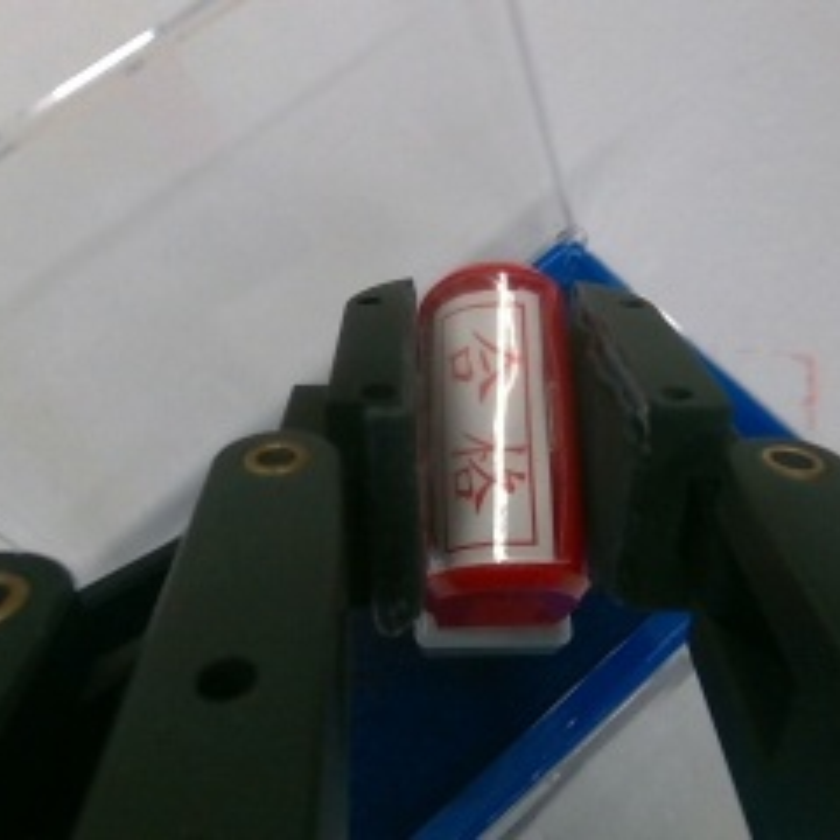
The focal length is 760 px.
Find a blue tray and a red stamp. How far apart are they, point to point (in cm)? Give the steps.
Blue tray: pixel (488, 736), depth ≈ 14.3 cm
Red stamp: pixel (498, 435), depth ≈ 10.2 cm
Difference across the image ≈ 5.8 cm
Depth difference = 14.3 − 10.2 = 4.1 cm
Total distance = √(difference across the image² + depth difference²) = √(5.8² + 4.1²) = 7.1 cm
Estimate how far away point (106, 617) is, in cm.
7.4
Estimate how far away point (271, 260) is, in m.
0.206
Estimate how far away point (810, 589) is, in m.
0.062
